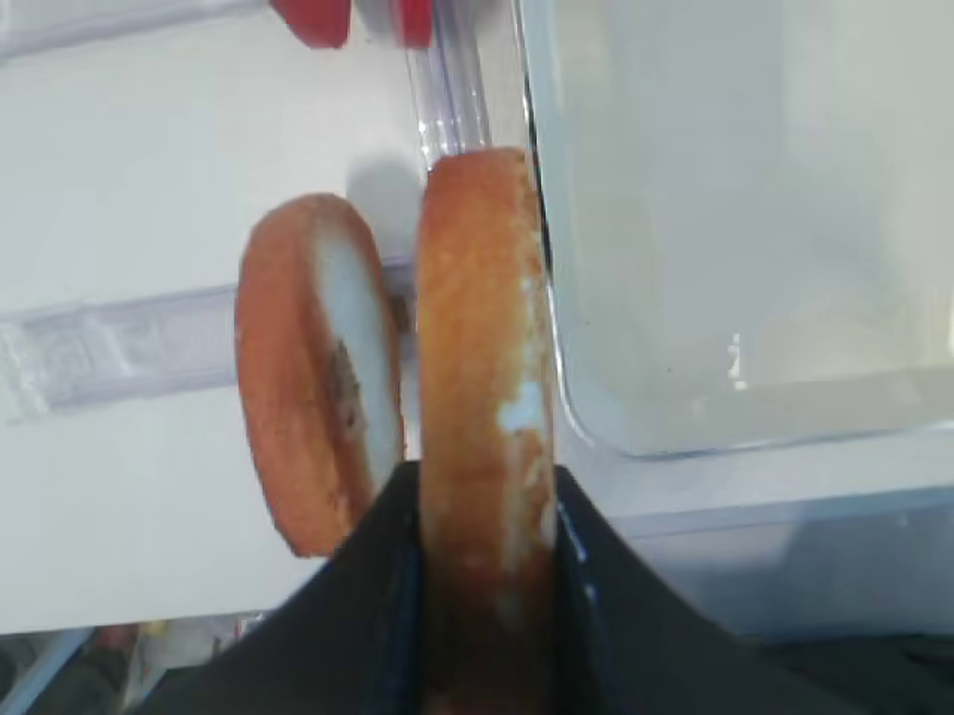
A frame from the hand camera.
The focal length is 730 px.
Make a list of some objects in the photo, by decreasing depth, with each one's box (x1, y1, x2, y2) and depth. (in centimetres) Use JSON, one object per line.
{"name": "white plastic tray", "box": [0, 3, 462, 633], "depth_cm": 24.0}
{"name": "white plastic tray", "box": [523, 0, 954, 456], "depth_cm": 23.2}

